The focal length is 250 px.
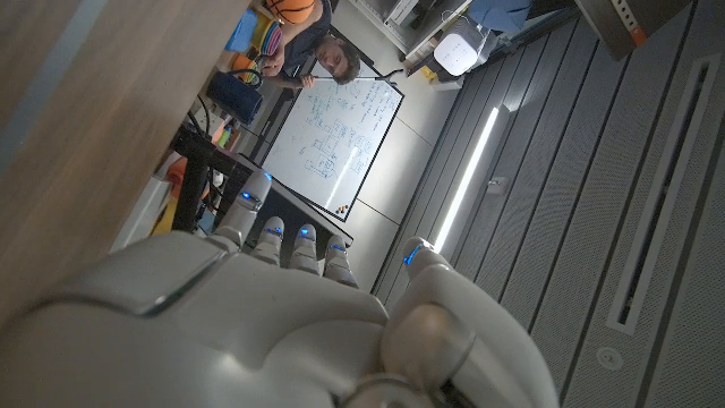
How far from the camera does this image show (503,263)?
151.3cm

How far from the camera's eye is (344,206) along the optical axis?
2.109m

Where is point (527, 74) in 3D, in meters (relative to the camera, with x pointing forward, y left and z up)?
(2.022, -1.367, 1.011)

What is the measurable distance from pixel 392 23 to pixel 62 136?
249.8 centimetres

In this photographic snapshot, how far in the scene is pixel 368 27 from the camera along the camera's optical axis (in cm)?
222.7

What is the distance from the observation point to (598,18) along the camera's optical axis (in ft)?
4.319

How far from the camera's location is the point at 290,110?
74.26 inches

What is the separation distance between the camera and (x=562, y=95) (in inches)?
65.59

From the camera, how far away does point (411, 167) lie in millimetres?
2584

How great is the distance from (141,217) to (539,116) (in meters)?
2.193

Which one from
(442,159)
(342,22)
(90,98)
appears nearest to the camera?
(90,98)

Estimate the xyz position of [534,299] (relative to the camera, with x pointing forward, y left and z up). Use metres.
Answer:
(1.294, -0.910, -0.427)

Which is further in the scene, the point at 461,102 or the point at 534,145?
the point at 461,102

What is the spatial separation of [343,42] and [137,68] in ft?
4.564

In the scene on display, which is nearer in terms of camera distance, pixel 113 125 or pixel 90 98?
pixel 90 98

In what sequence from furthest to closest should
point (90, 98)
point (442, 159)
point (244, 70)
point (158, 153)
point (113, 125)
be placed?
1. point (442, 159)
2. point (244, 70)
3. point (158, 153)
4. point (113, 125)
5. point (90, 98)

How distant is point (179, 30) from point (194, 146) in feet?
0.720

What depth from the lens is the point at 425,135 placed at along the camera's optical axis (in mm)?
2610

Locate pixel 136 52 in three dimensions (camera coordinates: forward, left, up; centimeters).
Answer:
(24.6, 21.6, 14.2)

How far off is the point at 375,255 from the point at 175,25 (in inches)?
93.09

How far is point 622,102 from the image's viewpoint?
1.338 meters

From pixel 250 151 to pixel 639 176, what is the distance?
7.344ft
